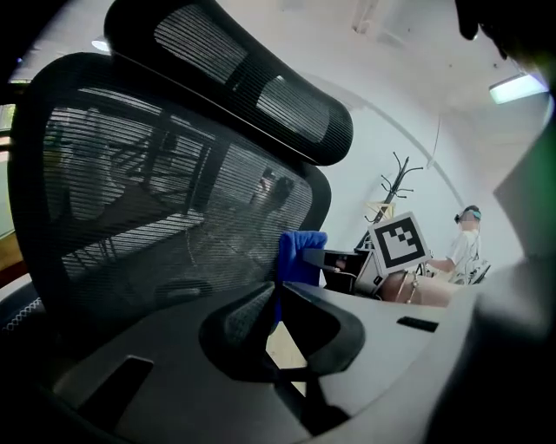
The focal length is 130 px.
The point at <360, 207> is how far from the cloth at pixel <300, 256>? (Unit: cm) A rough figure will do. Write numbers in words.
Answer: One hundred twenty-eight centimetres
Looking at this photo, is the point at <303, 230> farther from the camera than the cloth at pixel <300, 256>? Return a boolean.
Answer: True
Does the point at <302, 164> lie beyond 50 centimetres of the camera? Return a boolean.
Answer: False
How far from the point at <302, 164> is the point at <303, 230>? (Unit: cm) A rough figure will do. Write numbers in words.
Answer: Fifteen centimetres
